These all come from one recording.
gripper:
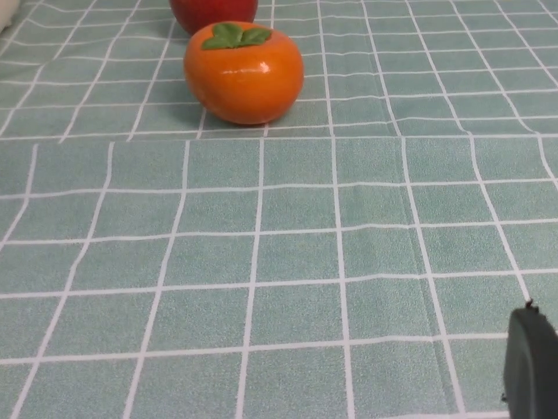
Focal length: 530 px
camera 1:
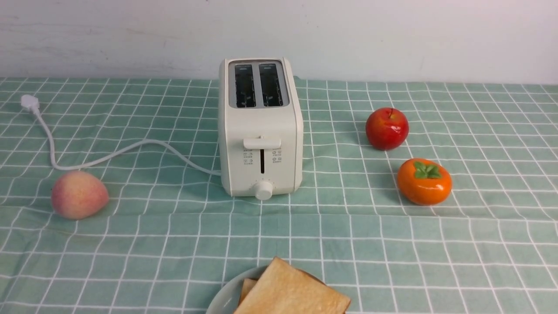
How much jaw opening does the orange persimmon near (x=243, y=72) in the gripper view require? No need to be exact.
Something like 83 mm.
